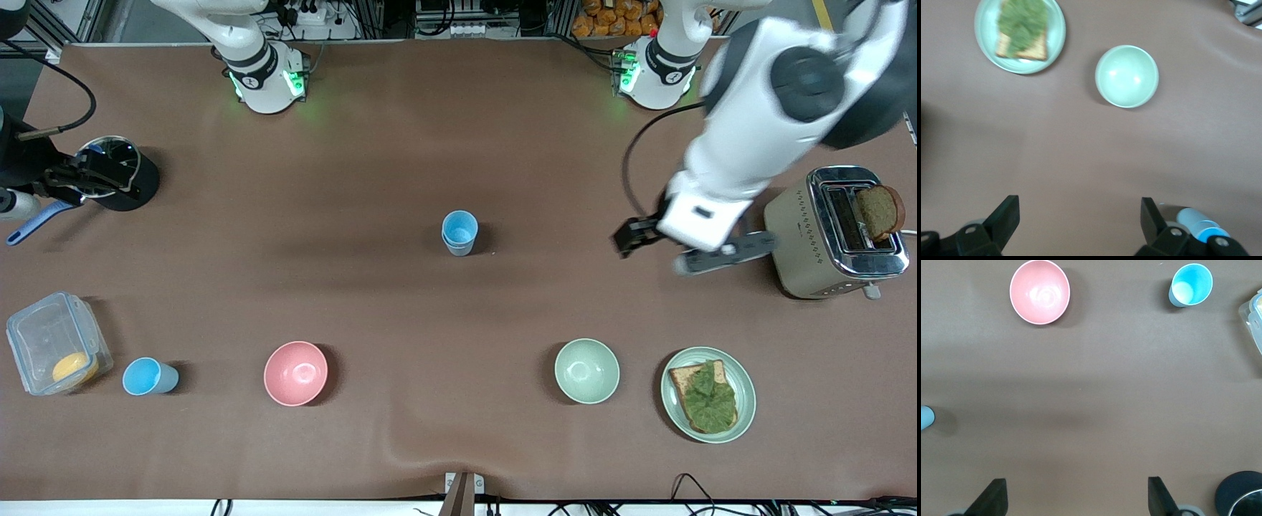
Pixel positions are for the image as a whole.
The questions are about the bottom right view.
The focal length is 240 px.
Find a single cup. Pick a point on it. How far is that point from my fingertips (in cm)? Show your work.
Where the fingertips would meet: pixel (1078, 480), depth ~ 16.4 cm
Single cup: pixel (1191, 285), depth ~ 52.2 cm
Forward = object depth - fingertip depth = 52.2 - 16.4 = 35.8 cm
Right of the fingertips ~ 22.3 cm
Down from the fingertips ~ -29.7 cm
Distance = sqrt(forward**2 + right**2 + down**2) = sqrt(35.8**2 + 22.3**2 + (-29.7)**2) = 51.6 cm
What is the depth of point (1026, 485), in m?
0.65
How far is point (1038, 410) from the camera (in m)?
0.61
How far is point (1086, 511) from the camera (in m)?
0.65
